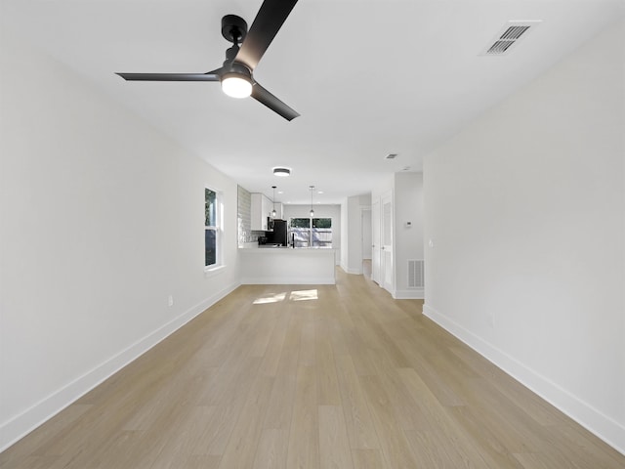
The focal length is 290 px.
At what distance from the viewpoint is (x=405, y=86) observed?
2373 mm

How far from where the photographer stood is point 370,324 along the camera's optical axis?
3.98 meters

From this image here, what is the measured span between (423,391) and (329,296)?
11.7 ft

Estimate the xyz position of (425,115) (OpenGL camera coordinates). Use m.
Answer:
(1.13, 1.19, -2.96)

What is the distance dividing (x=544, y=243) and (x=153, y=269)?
3.69 m

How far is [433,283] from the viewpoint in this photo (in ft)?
13.8

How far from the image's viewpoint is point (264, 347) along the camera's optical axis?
3.18 metres

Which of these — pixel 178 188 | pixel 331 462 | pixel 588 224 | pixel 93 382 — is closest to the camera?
pixel 331 462

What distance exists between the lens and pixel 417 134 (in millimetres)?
3502

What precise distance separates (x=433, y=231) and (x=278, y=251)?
3895 mm

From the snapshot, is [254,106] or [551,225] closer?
[551,225]

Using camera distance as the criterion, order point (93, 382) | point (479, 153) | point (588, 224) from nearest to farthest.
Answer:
point (588, 224)
point (93, 382)
point (479, 153)

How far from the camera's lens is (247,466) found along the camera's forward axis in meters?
1.55

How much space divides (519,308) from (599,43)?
6.31 ft

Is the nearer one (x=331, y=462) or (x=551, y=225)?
(x=331, y=462)

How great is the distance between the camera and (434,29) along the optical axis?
1.73 meters

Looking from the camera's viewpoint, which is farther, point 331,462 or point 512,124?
point 512,124

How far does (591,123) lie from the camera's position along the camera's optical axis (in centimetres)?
186

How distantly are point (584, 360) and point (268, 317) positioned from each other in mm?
3447

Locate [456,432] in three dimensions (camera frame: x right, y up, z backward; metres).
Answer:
(0.89, -1.22, -1.82)

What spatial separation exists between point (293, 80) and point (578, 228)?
2241 millimetres

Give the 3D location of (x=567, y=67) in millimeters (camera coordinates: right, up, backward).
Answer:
(1749, 1140, -2016)

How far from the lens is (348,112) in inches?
112
